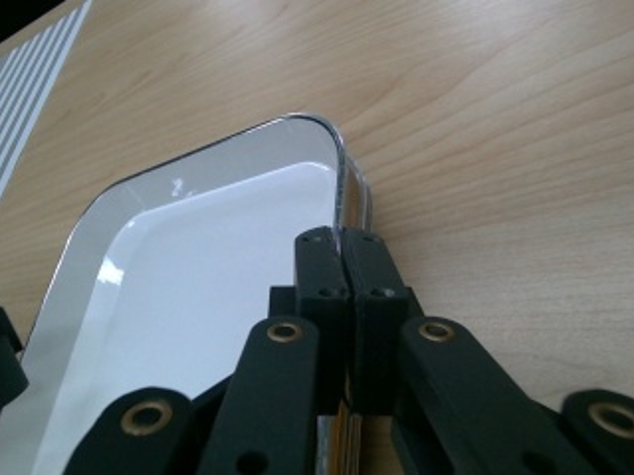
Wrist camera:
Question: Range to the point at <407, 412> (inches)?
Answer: 3 in

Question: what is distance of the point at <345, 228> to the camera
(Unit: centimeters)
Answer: 10 cm

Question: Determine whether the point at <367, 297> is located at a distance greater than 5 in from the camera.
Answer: No

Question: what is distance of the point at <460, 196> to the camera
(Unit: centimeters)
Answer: 15 cm

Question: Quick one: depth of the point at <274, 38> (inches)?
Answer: 10 in

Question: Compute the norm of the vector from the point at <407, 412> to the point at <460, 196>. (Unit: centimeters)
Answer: 10 cm

